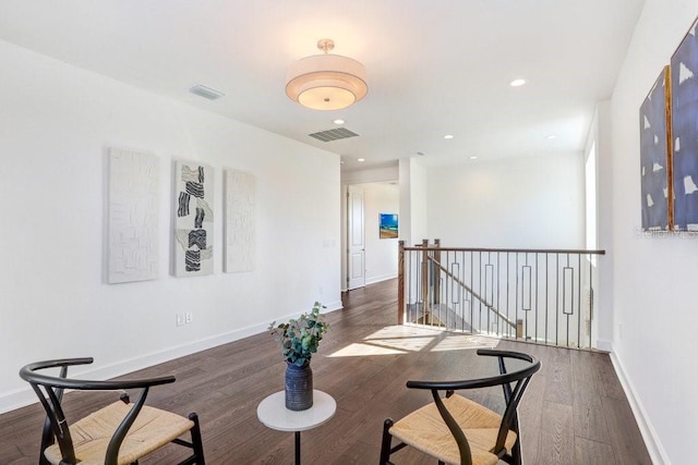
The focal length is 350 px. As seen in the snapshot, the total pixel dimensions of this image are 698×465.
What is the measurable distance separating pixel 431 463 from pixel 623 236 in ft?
8.33

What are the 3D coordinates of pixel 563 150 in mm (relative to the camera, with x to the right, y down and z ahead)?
(3718, -1419, 6020)

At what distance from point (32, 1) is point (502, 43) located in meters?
3.12

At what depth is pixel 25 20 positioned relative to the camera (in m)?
2.30

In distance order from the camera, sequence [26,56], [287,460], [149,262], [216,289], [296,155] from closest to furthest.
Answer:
[287,460]
[26,56]
[149,262]
[216,289]
[296,155]

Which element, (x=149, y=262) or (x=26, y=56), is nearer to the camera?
(x=26, y=56)

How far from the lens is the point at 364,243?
878 centimetres

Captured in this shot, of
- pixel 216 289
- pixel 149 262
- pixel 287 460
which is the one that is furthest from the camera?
pixel 216 289

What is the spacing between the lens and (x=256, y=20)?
231 centimetres

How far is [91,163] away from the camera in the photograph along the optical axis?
3012 millimetres

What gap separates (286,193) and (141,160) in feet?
6.74

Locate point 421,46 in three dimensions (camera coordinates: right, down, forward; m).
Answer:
(0.55, -1.42, 2.64)

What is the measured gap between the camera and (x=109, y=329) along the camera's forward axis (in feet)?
10.3

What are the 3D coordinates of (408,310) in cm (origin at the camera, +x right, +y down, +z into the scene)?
(92, 122, 538)

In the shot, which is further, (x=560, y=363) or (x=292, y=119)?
(x=292, y=119)

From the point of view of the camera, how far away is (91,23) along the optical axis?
2.35 metres

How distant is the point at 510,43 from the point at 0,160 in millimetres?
3849

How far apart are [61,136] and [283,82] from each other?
1.88 m

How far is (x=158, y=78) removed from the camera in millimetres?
3156

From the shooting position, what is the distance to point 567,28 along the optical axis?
2.43 m

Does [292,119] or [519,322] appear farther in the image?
[519,322]

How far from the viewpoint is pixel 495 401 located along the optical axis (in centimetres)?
267

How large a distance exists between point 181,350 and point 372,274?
601 centimetres
